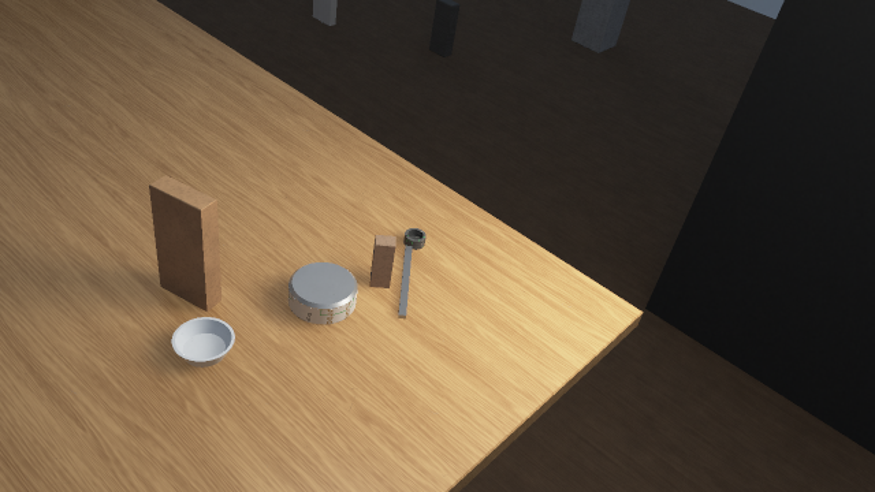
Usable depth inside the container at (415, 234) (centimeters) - 1.2 centimeters
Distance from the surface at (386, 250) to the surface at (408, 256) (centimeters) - 9.3 centimeters
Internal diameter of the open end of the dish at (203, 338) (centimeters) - 6.1 centimeters
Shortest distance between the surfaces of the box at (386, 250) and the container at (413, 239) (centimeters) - 7.2 centimeters
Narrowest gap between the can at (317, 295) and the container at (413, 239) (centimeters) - 12.4 centimeters
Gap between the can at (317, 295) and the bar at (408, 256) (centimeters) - 5.5 centimeters
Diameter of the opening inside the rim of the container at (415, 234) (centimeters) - 2.3 centimeters
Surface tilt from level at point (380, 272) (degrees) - 90°
